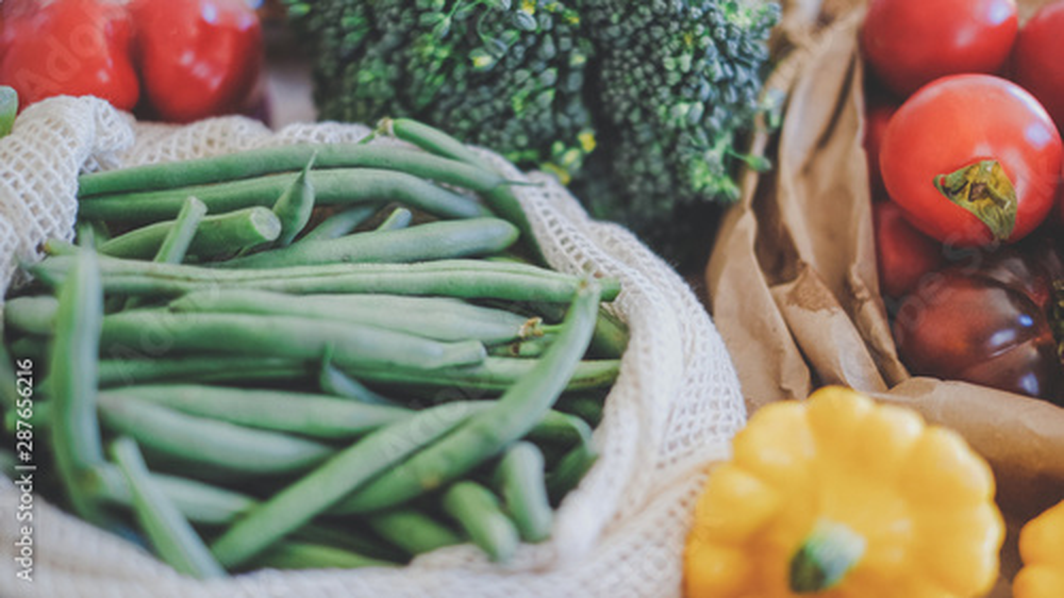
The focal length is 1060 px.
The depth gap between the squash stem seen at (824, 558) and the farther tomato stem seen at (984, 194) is 6.8 centimeters.
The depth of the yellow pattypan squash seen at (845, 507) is 21.8 centimeters.
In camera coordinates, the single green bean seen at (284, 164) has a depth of 26.8 centimeters.
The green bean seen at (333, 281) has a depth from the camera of 23.8 centimeters.
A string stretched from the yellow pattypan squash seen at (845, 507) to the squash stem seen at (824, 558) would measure 1.5 centimeters.
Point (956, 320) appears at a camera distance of 28.0 centimeters.
